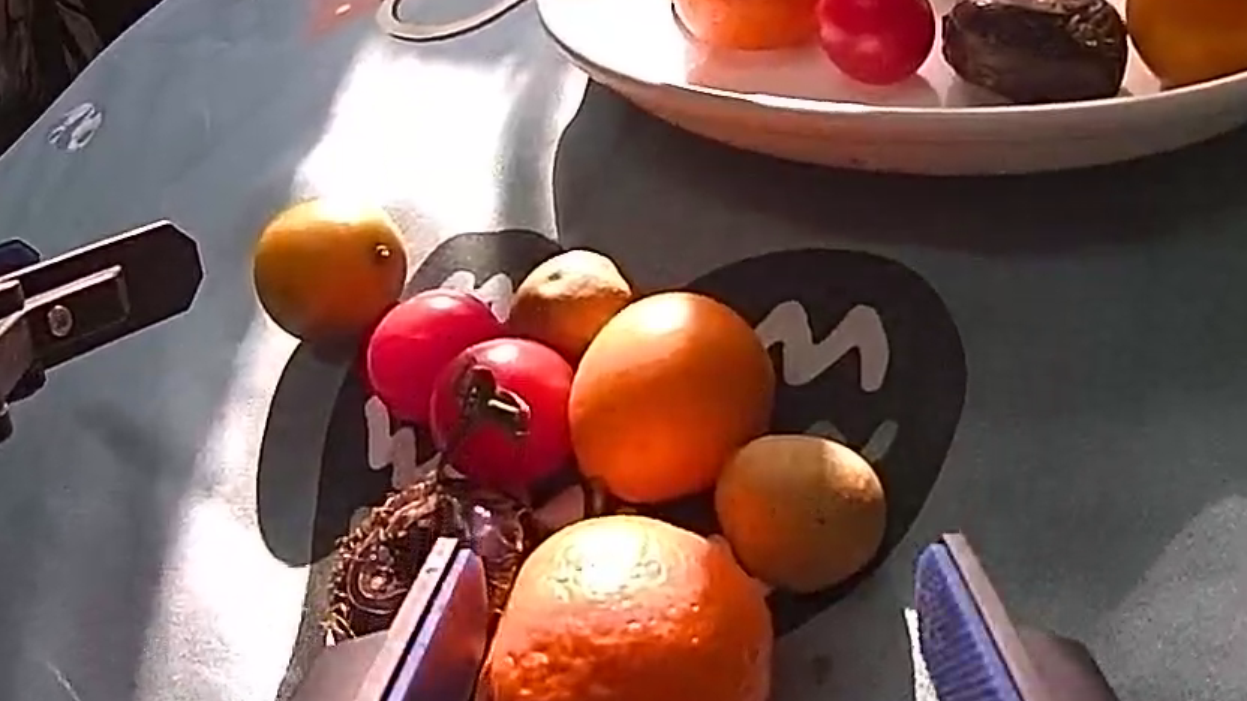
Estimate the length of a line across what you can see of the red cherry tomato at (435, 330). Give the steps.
True size: about 3.0 cm
Endpoints: (378, 397), (467, 294)
Apparent size = sqrt((467 - 378)^2 + (397 - 294)^2) = 136 px
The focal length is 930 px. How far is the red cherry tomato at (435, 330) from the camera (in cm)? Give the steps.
Depth = focal length * true size / apparent size = 930 * 3.0 / 136 = 20.5 cm
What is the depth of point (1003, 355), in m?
0.173
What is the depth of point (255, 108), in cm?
33.6
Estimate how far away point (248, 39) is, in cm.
38.7
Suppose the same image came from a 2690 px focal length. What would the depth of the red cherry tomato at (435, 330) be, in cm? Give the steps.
Depth = focal length * true size / apparent size = 2690 * 3.0 / 136 = 59.3 cm
